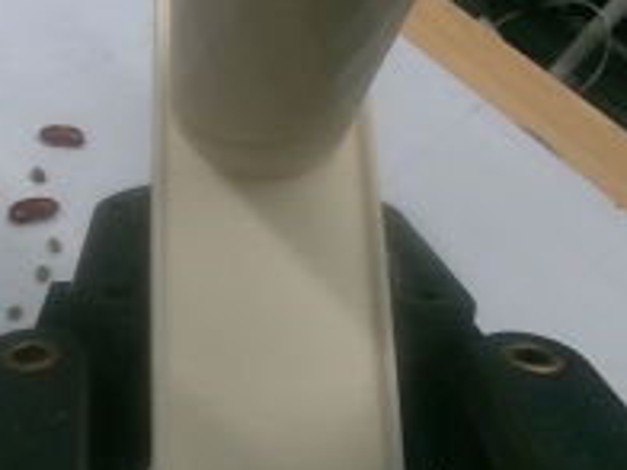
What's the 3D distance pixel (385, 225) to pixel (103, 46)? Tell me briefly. roughly 238 mm
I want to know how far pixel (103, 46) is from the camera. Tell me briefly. Close to 296 mm.
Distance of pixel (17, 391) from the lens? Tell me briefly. Around 63 mm.
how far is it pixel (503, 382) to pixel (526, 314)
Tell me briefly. Approximately 234 mm.
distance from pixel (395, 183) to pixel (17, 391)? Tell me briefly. roughly 261 mm
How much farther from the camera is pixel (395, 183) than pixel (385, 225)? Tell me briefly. The gap is 217 mm.
